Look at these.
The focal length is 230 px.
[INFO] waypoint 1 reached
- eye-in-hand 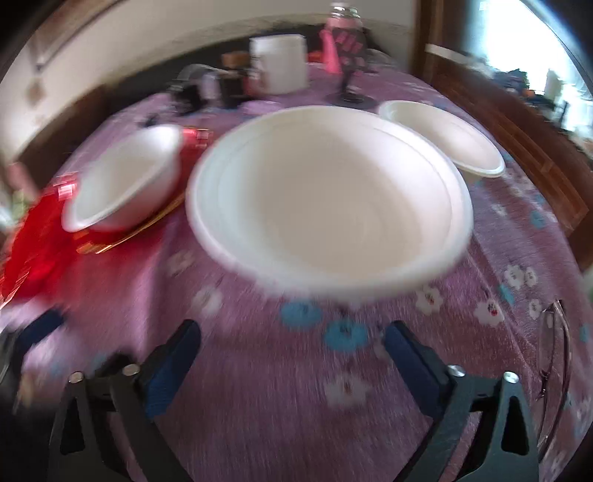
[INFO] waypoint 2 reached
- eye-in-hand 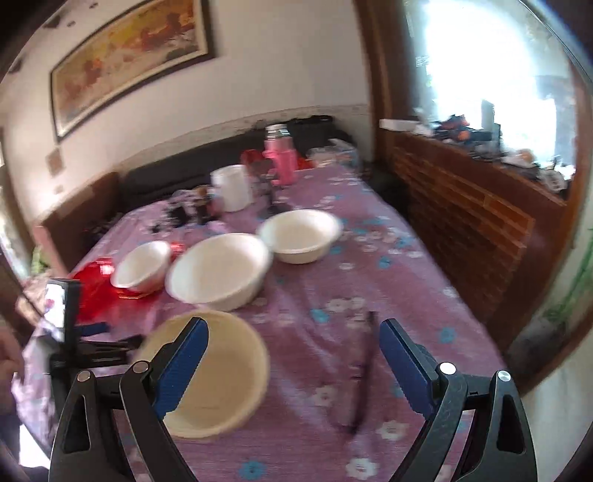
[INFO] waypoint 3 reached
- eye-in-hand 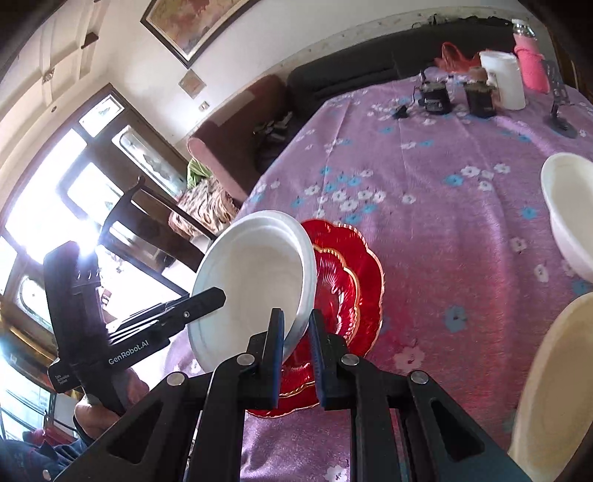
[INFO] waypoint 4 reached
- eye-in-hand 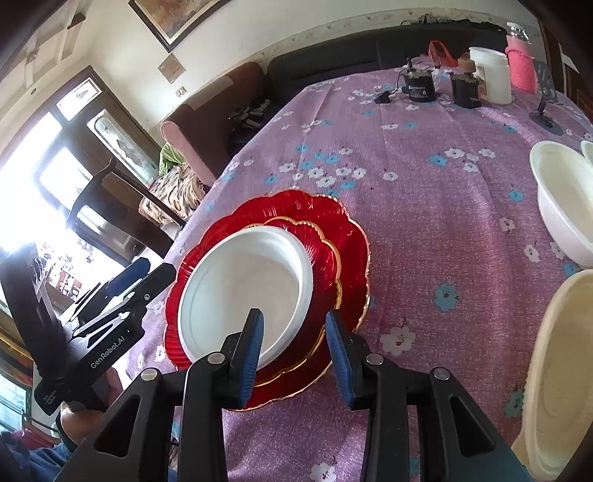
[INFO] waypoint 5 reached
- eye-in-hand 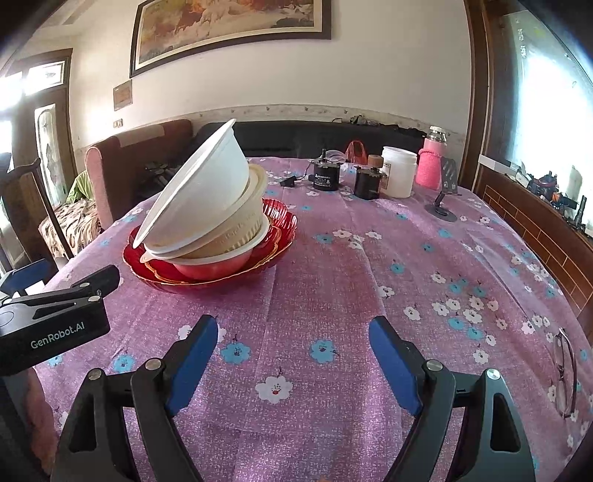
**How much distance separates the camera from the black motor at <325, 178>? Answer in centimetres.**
46.5

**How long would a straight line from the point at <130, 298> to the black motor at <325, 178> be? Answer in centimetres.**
42.1

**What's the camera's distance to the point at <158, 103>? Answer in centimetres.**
149.6

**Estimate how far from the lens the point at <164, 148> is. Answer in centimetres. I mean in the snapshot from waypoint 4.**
210.6

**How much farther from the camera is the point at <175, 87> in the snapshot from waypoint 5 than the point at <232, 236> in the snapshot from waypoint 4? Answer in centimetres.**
120.3

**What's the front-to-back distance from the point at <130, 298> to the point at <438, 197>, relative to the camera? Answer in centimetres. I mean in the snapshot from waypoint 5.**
21.8

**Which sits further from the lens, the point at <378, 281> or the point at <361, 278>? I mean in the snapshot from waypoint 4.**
point at <378, 281>

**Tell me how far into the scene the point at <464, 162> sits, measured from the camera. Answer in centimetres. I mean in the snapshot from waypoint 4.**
19.6

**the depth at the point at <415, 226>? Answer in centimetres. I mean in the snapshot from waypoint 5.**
35.0

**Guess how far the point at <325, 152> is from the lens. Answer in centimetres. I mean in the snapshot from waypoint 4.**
32.1

